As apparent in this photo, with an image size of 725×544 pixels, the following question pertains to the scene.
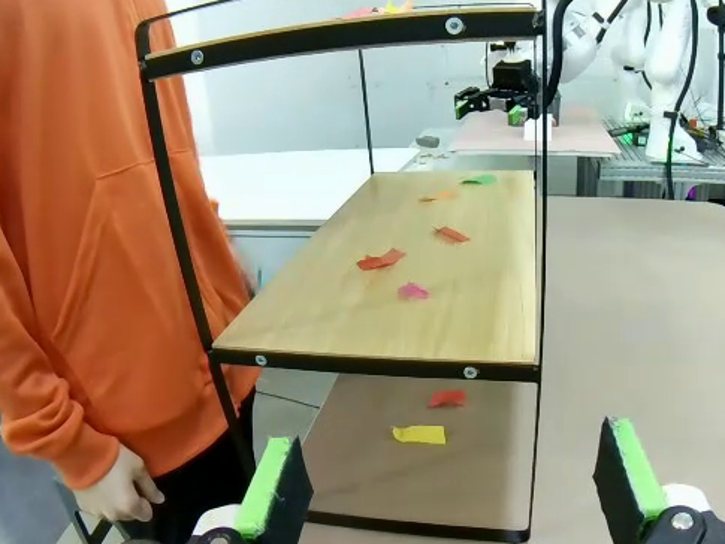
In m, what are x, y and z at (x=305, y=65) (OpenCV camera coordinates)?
(-0.310, -1.081, 2.689)

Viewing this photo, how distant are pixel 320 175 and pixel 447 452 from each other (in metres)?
0.988

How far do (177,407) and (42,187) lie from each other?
0.919ft

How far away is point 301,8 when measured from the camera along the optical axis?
2.503 metres

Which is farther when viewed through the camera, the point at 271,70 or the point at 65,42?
the point at 271,70

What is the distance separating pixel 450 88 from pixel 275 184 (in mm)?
2511

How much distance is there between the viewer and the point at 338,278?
405 millimetres

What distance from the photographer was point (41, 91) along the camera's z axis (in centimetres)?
41.4

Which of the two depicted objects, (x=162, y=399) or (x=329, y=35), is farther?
(x=162, y=399)

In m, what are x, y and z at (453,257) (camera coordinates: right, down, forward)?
(0.071, -0.011, 0.416)

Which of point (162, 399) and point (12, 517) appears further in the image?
point (12, 517)

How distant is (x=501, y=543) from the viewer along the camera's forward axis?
348mm

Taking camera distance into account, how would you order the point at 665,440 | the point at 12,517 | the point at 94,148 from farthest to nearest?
the point at 12,517 > the point at 94,148 > the point at 665,440

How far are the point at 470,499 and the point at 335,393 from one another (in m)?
0.191

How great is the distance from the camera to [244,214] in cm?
113.0

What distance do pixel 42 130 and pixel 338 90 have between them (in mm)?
2873

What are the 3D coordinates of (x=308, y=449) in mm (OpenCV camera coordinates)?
(-50, 159, 468)

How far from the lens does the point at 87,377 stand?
1.682ft

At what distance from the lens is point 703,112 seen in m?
2.128

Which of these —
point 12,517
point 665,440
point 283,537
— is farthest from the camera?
point 12,517

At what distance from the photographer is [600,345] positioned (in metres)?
0.551

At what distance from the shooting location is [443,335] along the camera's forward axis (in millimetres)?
316

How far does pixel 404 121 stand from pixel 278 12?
1498mm
